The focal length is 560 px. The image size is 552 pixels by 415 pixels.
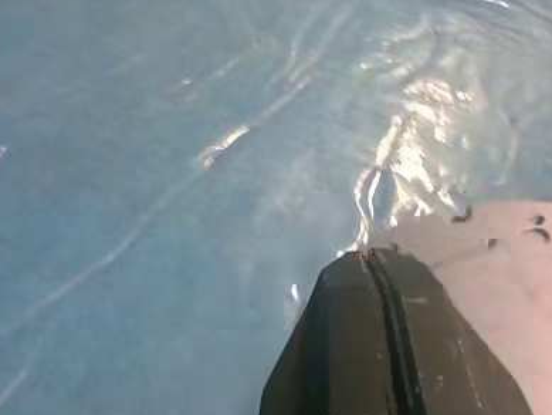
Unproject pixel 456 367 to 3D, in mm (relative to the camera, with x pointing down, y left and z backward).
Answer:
(19, -22, -66)

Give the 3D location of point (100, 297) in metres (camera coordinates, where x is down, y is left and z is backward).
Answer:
(0.027, 0.053, -0.169)

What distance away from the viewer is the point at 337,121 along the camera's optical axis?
27.9 centimetres

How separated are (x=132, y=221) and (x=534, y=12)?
443mm

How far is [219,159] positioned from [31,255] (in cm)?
8.7

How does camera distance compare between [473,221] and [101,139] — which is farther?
[101,139]

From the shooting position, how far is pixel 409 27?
0.39 metres

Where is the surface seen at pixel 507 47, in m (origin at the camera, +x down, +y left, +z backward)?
(-0.118, -0.171, -0.403)

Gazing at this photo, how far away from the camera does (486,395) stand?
0.06 m

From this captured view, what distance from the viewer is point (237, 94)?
28.2cm

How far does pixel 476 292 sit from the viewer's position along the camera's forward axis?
0.331 feet

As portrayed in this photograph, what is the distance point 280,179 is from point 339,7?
0.702 ft

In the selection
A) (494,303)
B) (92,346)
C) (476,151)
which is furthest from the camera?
(476,151)

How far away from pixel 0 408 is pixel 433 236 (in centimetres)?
11.1

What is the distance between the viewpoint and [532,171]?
0.27m

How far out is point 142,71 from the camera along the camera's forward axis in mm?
281

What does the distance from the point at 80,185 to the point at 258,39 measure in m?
0.17

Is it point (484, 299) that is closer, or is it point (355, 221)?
point (484, 299)

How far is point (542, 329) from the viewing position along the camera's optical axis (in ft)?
0.31

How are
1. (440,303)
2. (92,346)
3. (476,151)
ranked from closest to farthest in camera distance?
(440,303) → (92,346) → (476,151)

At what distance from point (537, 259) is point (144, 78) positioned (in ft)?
0.72

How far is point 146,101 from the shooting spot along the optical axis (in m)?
0.26
